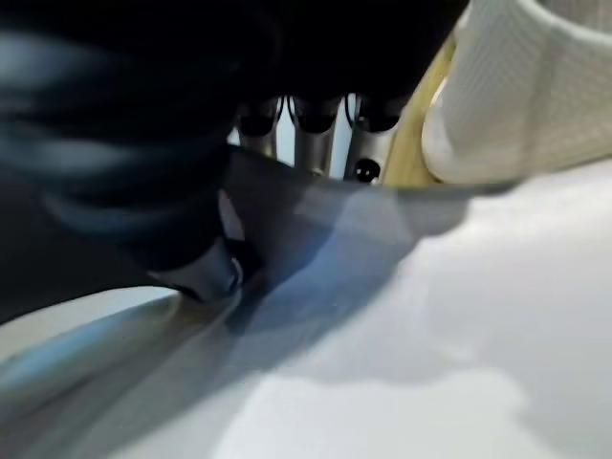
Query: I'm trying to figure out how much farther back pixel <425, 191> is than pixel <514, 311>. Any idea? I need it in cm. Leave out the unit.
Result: 3.0
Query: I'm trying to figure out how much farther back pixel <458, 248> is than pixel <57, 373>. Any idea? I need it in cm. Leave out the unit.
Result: 2.3
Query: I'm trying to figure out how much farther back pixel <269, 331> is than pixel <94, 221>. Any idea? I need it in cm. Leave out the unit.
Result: 5.0
